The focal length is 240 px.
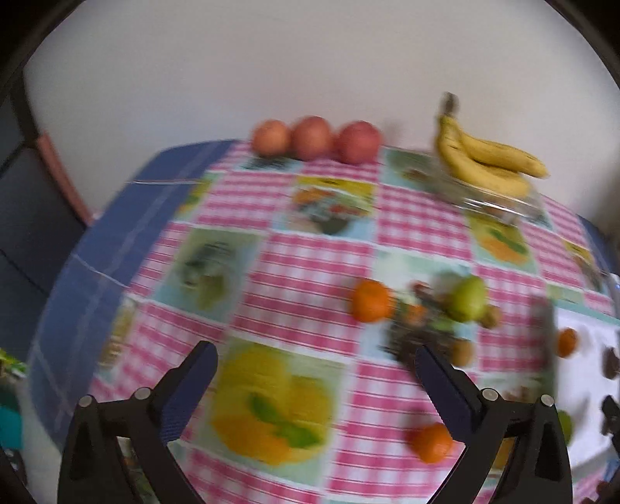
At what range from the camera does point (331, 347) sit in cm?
19.9

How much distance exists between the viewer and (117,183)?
2.056 feet

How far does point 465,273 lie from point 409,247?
0.071m

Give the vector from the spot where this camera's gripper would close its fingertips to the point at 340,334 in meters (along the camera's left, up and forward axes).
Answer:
(-0.024, -0.020, 0.074)

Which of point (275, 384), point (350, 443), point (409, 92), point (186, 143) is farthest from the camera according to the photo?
point (186, 143)

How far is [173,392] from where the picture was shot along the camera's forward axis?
64 mm

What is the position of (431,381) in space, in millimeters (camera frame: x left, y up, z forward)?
(-51, -47, 85)

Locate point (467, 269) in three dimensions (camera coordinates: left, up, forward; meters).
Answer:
(-0.170, 0.003, 0.224)

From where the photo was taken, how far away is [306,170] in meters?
0.343

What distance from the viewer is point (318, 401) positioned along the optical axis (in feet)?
0.570

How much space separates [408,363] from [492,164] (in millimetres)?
296

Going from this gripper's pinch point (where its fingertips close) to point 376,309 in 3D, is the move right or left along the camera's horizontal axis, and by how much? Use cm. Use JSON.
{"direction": "right", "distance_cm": 5.1}

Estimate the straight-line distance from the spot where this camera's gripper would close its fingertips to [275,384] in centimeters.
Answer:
8.5

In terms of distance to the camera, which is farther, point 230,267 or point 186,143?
point 186,143

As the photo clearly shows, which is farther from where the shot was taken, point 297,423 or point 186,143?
point 186,143

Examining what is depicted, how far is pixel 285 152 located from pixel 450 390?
1.316 feet

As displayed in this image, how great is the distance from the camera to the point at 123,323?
0.715ft

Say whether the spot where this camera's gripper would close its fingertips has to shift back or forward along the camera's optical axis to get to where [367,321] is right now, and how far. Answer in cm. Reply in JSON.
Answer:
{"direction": "forward", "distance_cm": 6.4}

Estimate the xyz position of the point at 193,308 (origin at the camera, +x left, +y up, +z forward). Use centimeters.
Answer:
(12.6, -3.7, 22.7)

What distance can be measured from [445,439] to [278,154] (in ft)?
1.431

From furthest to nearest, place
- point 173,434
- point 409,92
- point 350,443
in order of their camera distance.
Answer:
point 409,92, point 350,443, point 173,434

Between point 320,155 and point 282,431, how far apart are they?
0.367 meters

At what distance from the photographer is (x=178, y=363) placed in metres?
0.194

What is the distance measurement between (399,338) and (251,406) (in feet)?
0.465

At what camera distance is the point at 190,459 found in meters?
0.141

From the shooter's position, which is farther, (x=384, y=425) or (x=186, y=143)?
(x=186, y=143)

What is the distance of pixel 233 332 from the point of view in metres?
0.211
